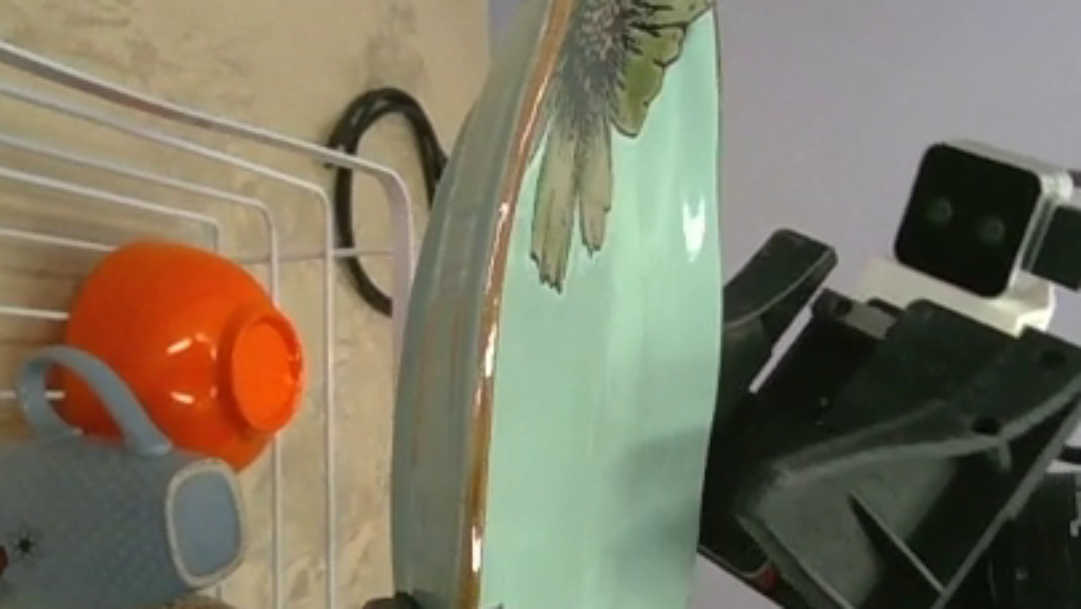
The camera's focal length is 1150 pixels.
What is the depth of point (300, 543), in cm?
64.9
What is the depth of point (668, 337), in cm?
23.1
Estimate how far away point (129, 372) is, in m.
0.45
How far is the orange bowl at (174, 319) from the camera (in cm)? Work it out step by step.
Real size ≈ 9.8 cm
Edges: (105, 257), (283, 426)
Apparent size = √((283 − 105)² + (426 − 257)²) = 245 px
Depth = focal length × real size / apparent size = 1150 × 9.8 / 245 = 46.0 cm
